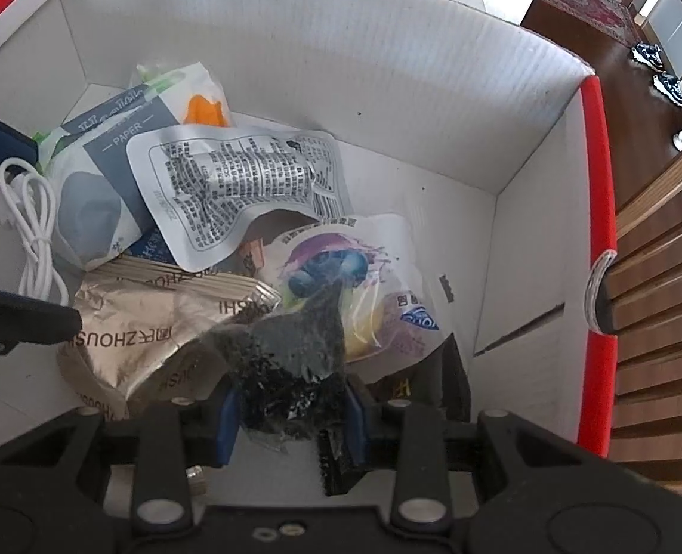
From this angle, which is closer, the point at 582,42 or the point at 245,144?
the point at 245,144

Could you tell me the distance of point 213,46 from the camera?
0.201 meters

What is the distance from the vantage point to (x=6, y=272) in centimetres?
18.7

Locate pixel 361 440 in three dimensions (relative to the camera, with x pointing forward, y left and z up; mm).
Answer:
(99, -5, -38)

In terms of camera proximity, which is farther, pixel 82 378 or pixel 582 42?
pixel 582 42

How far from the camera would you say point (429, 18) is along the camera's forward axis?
163 mm

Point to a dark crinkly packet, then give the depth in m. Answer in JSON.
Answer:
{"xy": [292, 361], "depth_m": 0.132}

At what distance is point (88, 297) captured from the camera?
15.4 centimetres

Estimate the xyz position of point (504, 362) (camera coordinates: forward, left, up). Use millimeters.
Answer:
(174, -69, -35)

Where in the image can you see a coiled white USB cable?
(31, 229)

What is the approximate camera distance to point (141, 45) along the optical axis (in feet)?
0.668

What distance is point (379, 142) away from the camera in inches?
9.48

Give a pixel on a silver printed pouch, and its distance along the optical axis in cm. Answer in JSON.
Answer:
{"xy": [238, 188], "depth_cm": 18.8}

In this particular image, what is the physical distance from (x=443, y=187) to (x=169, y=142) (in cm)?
15.0

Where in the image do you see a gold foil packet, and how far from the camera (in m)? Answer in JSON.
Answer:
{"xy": [136, 343], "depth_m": 0.145}

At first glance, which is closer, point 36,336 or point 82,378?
point 36,336

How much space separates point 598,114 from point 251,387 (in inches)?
6.44

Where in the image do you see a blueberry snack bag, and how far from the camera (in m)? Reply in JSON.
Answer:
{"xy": [338, 265], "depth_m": 0.172}

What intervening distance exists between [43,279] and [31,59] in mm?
137

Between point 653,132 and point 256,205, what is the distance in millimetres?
2071

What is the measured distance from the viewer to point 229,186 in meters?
0.187

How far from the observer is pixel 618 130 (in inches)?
58.30
